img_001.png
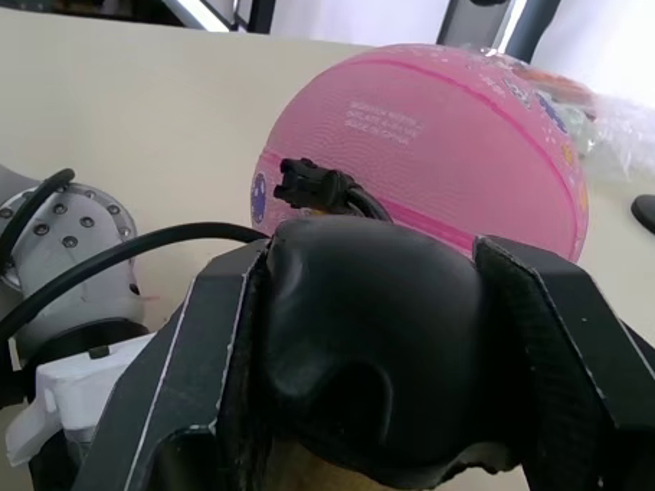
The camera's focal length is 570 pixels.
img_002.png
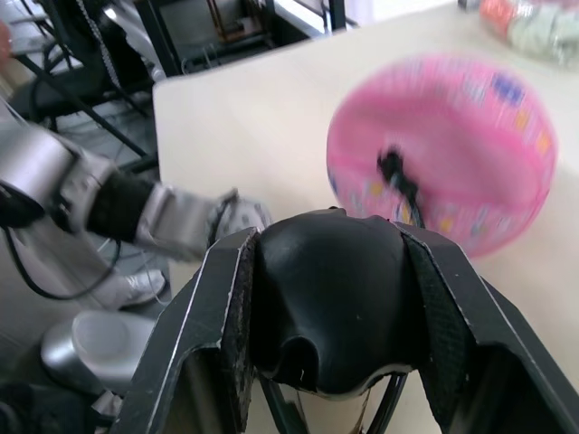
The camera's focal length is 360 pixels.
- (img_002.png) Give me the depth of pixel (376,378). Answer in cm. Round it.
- The distance from the camera to pixel (376,378) comes out to 7 centimeters.
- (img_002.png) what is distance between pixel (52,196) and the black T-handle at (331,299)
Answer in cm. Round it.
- The segment joining pixel (52,196) and the black T-handle at (331,299) has a length of 30 centimeters.
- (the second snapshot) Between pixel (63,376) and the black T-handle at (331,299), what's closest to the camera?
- Between the black T-handle at (331,299) and pixel (63,376), the nearer to the camera turns out to be the black T-handle at (331,299).
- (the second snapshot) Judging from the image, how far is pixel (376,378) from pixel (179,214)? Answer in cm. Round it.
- Between pixel (376,378) and pixel (179,214), the distance is 27 centimeters.
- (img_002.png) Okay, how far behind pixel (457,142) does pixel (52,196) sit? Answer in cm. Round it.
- From the camera, pixel (52,196) is more distant than pixel (457,142) by 5 centimeters.
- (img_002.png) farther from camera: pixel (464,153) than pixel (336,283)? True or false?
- true
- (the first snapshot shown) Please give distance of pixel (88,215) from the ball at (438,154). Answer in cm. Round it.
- The distance separating pixel (88,215) and the ball at (438,154) is roughly 15 centimeters.
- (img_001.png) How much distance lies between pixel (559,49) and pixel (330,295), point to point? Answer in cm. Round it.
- Pixel (330,295) lies at a distance from pixel (559,49) of about 107 centimeters.
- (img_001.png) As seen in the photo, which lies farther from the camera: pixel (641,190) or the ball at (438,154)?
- As for pixel (641,190) and the ball at (438,154), the farther away is pixel (641,190).
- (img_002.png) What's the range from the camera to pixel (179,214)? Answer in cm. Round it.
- The camera sees pixel (179,214) at a depth of 31 centimeters.
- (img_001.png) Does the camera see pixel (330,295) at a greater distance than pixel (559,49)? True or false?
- false
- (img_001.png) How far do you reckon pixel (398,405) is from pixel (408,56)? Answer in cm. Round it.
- The segment joining pixel (398,405) and pixel (408,56) has a length of 23 centimeters.
